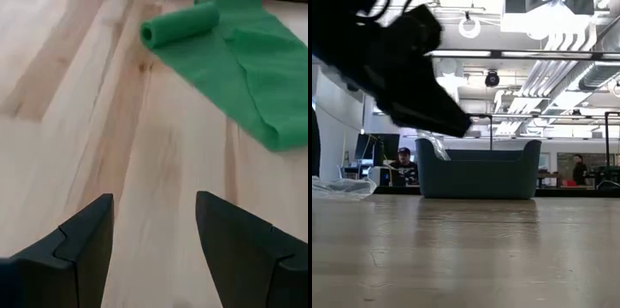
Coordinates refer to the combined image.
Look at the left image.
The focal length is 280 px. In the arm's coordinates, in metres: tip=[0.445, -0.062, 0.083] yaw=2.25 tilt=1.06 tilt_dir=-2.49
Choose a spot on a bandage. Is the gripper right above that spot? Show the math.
Bandage: at (279, 86)
Going straight down, the gripper lands at: (137, 275)
Error right in the picture: about 0.155 m
Error up in the picture: about 0.191 m
Picture right, in the arm's axes = (cos(yaw), sin(yaw)) = (cos(2.25), sin(2.25)) = (-0.628, 0.778)
Picture up, in the arm's axes = (-sin(yaw), cos(yaw)) = (-0.778, -0.628)
Move = error right * picture right + error up * picture up = 0.155 * (-0.628, 0.778) + 0.191 * (-0.778, -0.628) = (-0.246, 0.001) m
Goal = tip + move = (0.445, -0.062) + (-0.246, 0.001) = (0.199, -0.061) m
Length of the move = sqrt((-0.246)^2 + 0.001^2) = 0.246 m
Lined up (within 0.02 m)? 0.246 >= 0.02, so no
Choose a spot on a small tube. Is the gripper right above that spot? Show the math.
Small tube: at (180, 25)
Going straight down, the gripper lands at: (137, 275)
Error right in the picture: about 0.056 m
Error up in the picture: about 0.273 m
Picture right, in the arm's axes = (cos(yaw), sin(yaw)) = (cos(2.25), sin(2.25)) = (-0.628, 0.778)
Picture up, in the arm's axes = (-sin(yaw), cos(yaw)) = (-0.778, -0.628)
Move = error right * picture right + error up * picture up = 0.056 * (-0.628, 0.778) + 0.273 * (-0.778, -0.628) = (-0.248, -0.128) m
Goal = tip + move = (0.445, -0.062) + (-0.248, -0.128) = (0.197, -0.190) m
Length of the move = sqrt((-0.248)^2 + (-0.128)^2) = 0.279 m
Lined up (within 0.02 m)? 0.279 >= 0.02, so no
